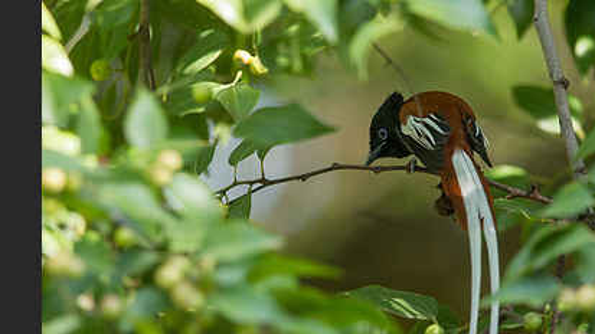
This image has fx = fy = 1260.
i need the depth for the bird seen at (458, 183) 82.2 cm.
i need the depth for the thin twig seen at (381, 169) 76.9 cm.
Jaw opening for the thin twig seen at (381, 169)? 0.4 cm.
